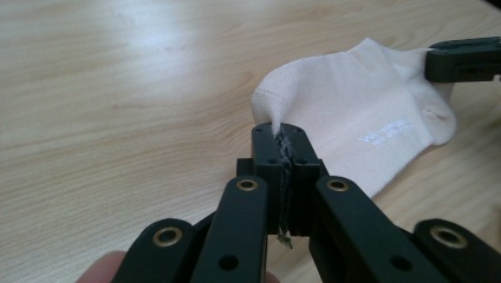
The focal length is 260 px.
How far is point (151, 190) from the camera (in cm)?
12.9
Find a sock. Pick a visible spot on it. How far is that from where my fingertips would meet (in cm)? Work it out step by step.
Where the fingertips would meet: pixel (273, 156), depth ≈ 11.2 cm
Sock: pixel (356, 94), depth ≈ 16.4 cm
Ahead = object depth − fingertip depth = 16.4 − 11.2 = 5.2 cm
Right of the fingertips ≈ 5.8 cm
Down from the fingertips ≈ -3.6 cm
Distance = √(ahead² + right² + down²) = √(5.2² + 5.8² + (-3.6)²) = 8.6 cm
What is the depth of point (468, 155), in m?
0.186
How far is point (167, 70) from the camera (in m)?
0.179
